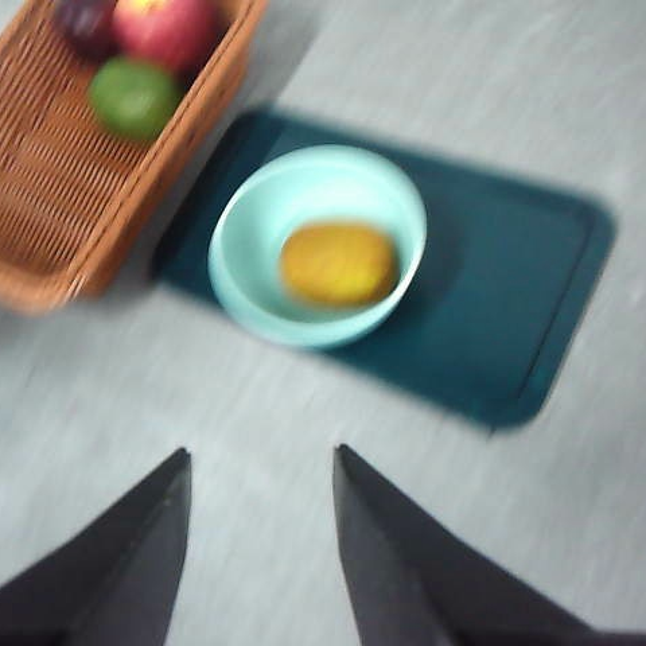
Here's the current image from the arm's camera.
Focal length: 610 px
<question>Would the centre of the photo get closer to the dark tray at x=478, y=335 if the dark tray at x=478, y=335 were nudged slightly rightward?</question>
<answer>no</answer>
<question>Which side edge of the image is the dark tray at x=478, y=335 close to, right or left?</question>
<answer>right</answer>
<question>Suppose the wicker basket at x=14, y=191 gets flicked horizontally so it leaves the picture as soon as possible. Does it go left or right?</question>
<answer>left</answer>
